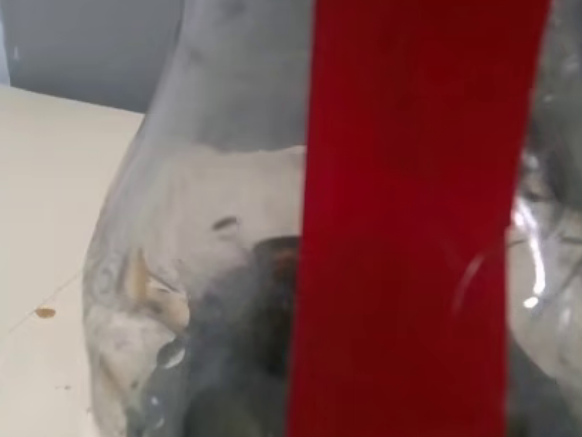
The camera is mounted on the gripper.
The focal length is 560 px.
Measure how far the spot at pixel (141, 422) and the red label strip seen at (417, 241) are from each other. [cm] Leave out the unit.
4.6

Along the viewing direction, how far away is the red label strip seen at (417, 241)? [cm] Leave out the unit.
8.4

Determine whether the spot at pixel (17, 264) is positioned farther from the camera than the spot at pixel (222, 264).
Yes

